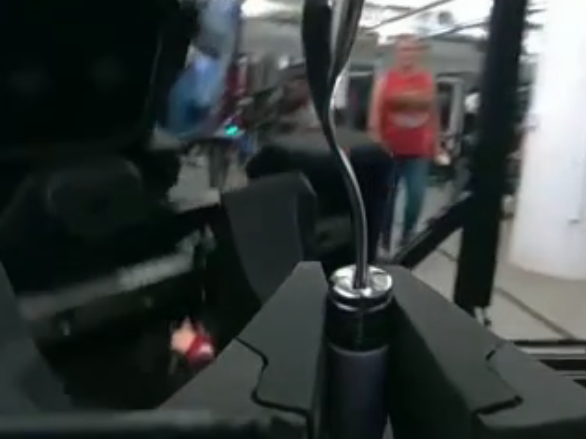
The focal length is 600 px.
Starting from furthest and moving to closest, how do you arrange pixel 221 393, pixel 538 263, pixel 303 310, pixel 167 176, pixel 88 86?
pixel 538 263 → pixel 167 176 → pixel 88 86 → pixel 303 310 → pixel 221 393

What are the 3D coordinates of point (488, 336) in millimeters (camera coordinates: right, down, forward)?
(25, 15, 76)

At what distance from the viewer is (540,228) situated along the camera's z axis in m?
3.96

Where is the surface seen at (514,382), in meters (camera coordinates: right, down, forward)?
(0.024, 0.017, 0.065)

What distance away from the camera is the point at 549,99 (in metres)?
3.82

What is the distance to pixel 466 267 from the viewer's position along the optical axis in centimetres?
66.7

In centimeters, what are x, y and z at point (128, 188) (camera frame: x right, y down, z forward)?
(-4.1, -0.8, 15.2)

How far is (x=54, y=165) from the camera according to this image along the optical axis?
5.75 inches

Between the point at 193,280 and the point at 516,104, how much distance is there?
0.56 meters

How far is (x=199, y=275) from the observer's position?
0.16m

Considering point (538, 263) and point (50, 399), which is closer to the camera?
point (50, 399)

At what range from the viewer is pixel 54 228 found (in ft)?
0.46

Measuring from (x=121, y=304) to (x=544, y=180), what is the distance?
4.12 m

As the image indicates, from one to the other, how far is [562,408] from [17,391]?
8.0cm

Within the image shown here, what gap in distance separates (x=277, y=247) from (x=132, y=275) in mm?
40

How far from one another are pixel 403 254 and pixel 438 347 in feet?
1.94

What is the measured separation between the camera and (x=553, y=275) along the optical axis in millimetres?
4009

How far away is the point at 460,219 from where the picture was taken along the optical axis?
2.152ft

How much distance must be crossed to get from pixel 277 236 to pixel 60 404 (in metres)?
0.06

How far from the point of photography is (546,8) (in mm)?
3736

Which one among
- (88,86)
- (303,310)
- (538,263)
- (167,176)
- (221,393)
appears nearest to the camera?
(221,393)

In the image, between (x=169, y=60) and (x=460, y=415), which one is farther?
(x=169, y=60)
